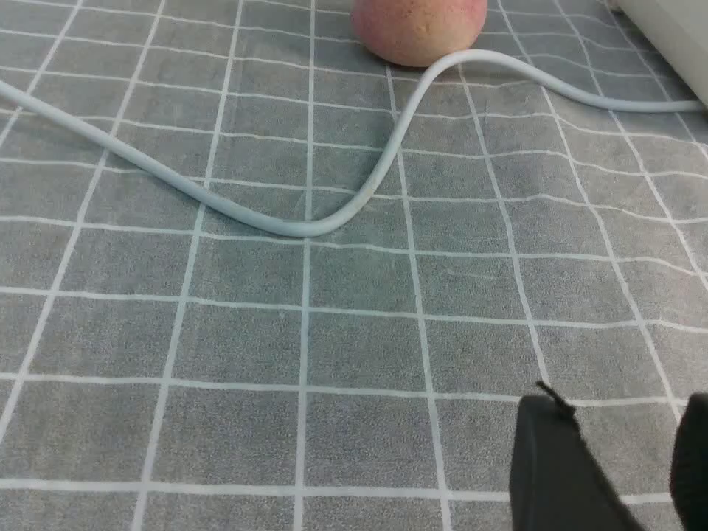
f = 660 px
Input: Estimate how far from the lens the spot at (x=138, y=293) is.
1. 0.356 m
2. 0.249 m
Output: 2
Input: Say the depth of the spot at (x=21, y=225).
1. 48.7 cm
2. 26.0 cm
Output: 2
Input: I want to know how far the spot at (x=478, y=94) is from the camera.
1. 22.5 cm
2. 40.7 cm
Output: 2
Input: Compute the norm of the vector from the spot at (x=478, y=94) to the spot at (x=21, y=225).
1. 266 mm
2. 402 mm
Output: 1
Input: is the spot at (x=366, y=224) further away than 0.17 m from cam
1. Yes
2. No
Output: 1
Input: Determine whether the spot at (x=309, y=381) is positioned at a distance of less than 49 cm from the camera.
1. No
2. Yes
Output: 2
